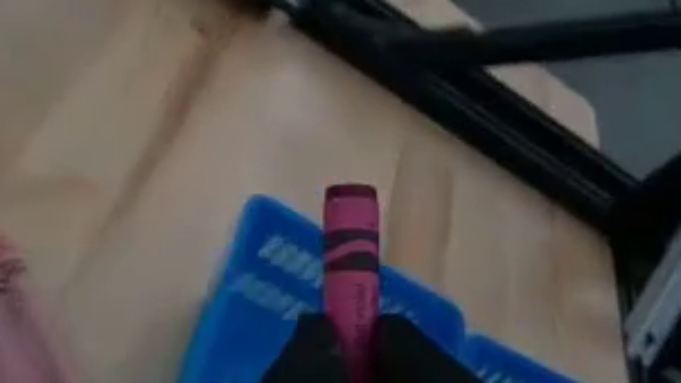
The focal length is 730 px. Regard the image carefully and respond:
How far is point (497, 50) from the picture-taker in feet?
1.623

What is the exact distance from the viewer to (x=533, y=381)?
0.341 meters

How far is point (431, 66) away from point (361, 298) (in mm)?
429

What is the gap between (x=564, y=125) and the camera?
0.637 metres

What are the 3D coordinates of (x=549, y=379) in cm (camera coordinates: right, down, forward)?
(9.6, 8.7, 34.1)

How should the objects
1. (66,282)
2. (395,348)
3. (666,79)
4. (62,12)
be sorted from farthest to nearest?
(666,79)
(62,12)
(66,282)
(395,348)

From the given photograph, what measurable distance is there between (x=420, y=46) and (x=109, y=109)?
0.229m

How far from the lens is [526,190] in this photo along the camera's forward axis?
0.547 m

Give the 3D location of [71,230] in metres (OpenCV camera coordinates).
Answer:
(-0.117, 0.017, 0.308)

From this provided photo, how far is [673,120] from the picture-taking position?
3.271m

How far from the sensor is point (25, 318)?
26.8 cm

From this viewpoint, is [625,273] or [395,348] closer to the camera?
[395,348]

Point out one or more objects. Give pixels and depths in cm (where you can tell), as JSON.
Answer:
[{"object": "blue baskets", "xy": [303, 303]}, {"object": "maroon crayon", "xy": [350, 303], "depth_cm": 10.0}]

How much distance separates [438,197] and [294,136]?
107 mm

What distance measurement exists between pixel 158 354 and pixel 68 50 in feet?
0.565

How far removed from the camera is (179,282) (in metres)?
0.323

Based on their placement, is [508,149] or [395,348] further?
[508,149]

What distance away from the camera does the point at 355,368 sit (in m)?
0.092
